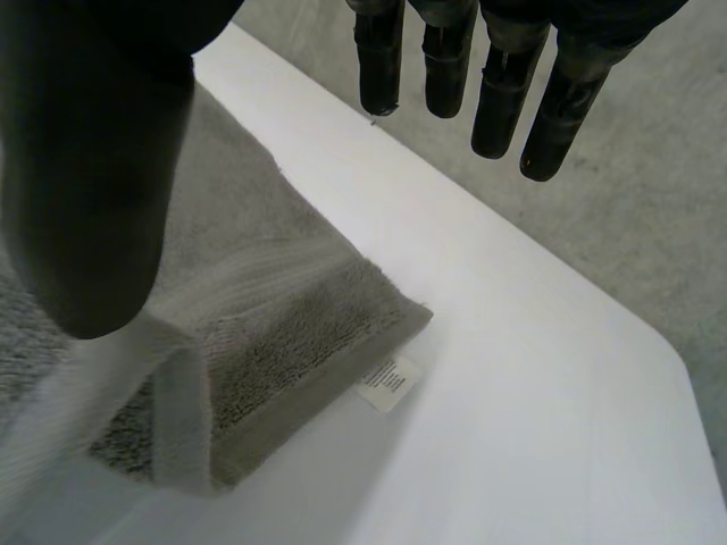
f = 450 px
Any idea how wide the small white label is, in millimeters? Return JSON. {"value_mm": 21}
